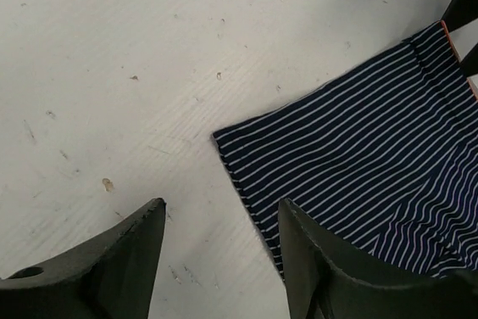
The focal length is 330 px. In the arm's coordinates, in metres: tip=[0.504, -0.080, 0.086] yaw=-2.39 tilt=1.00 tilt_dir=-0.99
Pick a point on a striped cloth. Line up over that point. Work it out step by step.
Striped cloth: at (391, 154)
Where the gripper would land: (199, 201)
Gap right in the image ≈ 0.152 m
Gap up in the image ≈ 0.035 m
Image right, in the arm's axes = (cos(yaw), sin(yaw)) = (cos(-2.39), sin(-2.39)) = (-0.731, -0.683)
Image up, in the arm's axes = (-sin(yaw), cos(yaw)) = (0.683, -0.731)
Move = gap right × image right + gap up × image up = 0.152 × (-0.731, -0.683) + 0.035 × (0.683, -0.731) = (-0.087, -0.129) m
Target = tip + move = (0.504, -0.080) + (-0.087, -0.129) = (0.417, -0.209) m
Length of the move = √((-0.087)² + (-0.129)²) = 0.156 m
Lined up to begin with (within 0.02 m)? 0.156 ≥ 0.02, so no
